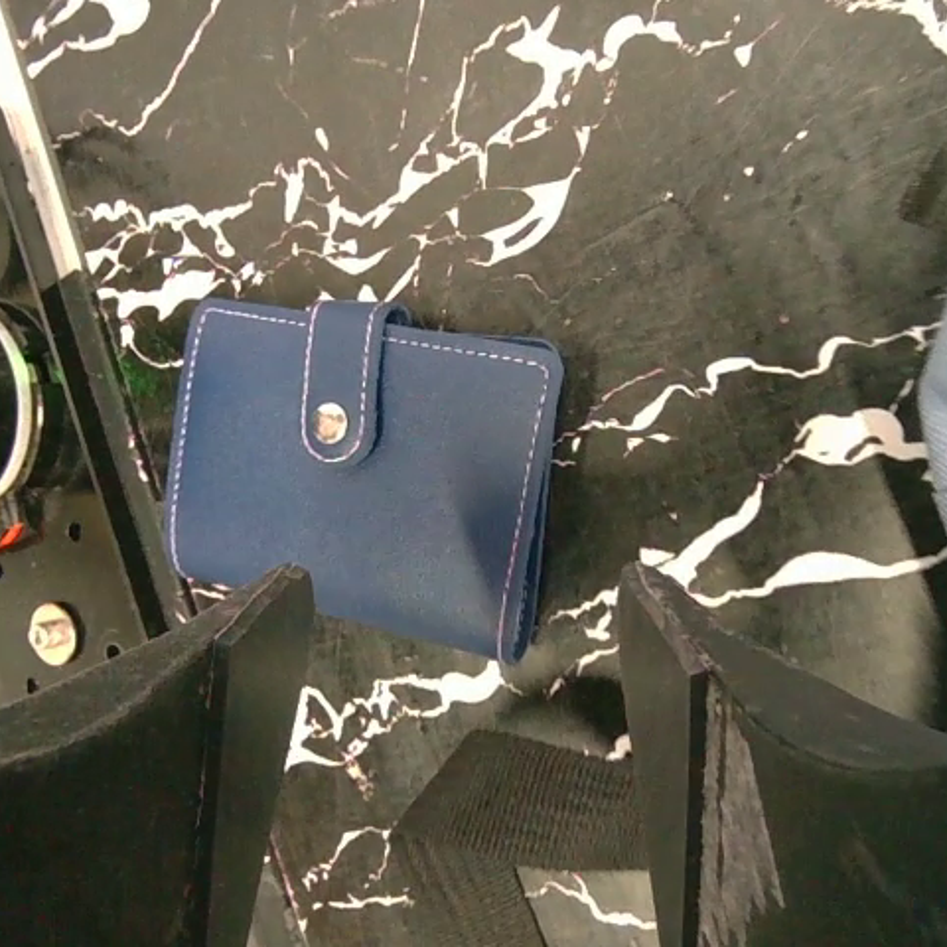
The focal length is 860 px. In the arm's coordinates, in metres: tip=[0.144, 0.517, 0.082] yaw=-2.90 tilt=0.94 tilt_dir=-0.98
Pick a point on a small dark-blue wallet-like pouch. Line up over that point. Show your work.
Small dark-blue wallet-like pouch: at (365, 425)
Going straight down, the gripper lands at: (575, 553)
Error right in the picture ≈ -0.044 m
Error up in the picture ≈ 0.030 m
Picture right, in the arm's axes = (cos(yaw), sin(yaw)) = (cos(-2.90), sin(-2.90)) = (-0.971, -0.239)
Picture up, in the arm's axes = (-sin(yaw), cos(yaw)) = (0.239, -0.971)
Move = error right × picture right + error up × picture up = -0.044 × (-0.971, -0.239) + 0.030 × (0.239, -0.971) = (0.050, -0.019) m
Target = tip + move = (0.144, 0.517) + (0.050, -0.019) = (0.194, 0.498) m
Length of the move = √(0.050² + (-0.019)²) = 0.053 m
Lined up to begin with (within 0.02 m)? 0.053 ≥ 0.02, so no
